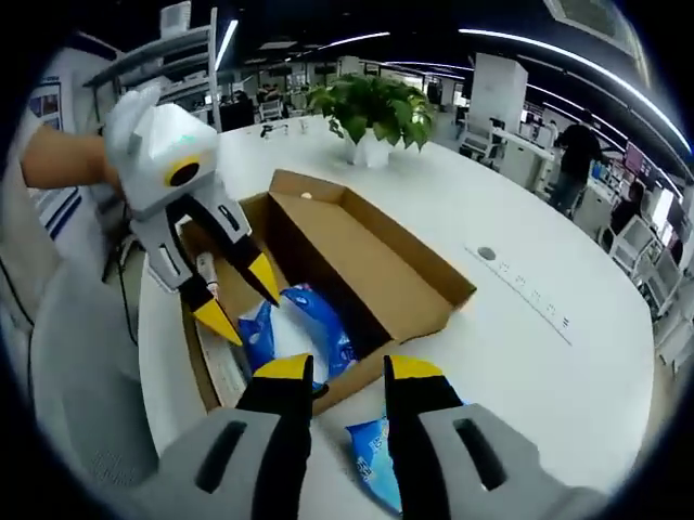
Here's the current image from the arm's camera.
Operator: Is point (484, 256) in excess of 19 in from the lens?
a. Yes
b. No
Robot: b
Operator: Please compute the straight-line distance between point (369, 437) and point (439, 310).
a. 3.8 in
b. 6.3 in
c. 18.0 in
d. 10.7 in
Robot: b
Operator: If I'm looking through this camera, how far away is point (439, 310)?
a. 9.7 in
b. 5.4 in
Robot: a
Operator: Determine whether point (320, 310) is positioned farther from the camera than point (516, 299).
a. Yes
b. No
Robot: b
Operator: How much is the distance from point (484, 256) to point (320, 310)?
a. 7.5 in
b. 12.8 in
Robot: b
Operator: Distance from point (516, 299) to point (420, 379)?
a. 6.4 in
b. 3.1 in
c. 13.3 in
Robot: c
